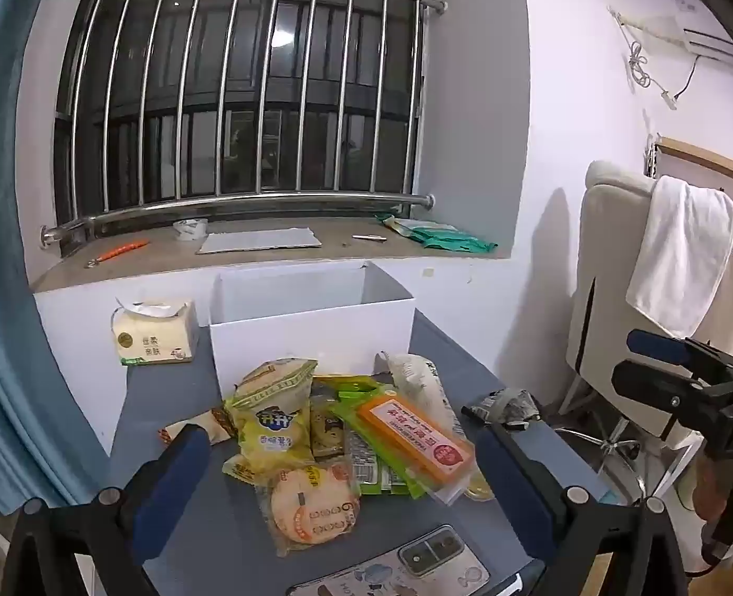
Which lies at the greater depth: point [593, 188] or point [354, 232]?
point [354, 232]
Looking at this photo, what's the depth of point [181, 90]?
68.8 cm
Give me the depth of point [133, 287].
48.1 cm
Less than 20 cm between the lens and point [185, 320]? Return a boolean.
false
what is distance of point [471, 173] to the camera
91.9 cm
